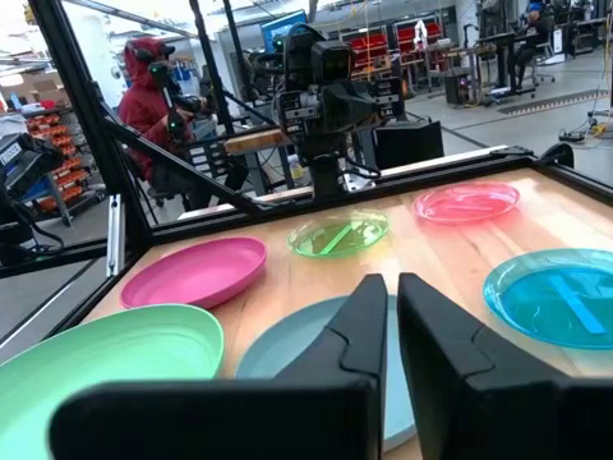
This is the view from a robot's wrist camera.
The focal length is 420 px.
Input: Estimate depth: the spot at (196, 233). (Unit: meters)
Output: approx. 0.763m
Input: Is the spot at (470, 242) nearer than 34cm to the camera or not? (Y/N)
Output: N
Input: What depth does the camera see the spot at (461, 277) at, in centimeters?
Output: approx. 43.2cm
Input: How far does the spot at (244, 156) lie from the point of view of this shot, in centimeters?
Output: approx. 224.3cm
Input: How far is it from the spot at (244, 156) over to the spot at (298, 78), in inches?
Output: approx. 66.4in
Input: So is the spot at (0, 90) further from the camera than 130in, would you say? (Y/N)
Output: Y
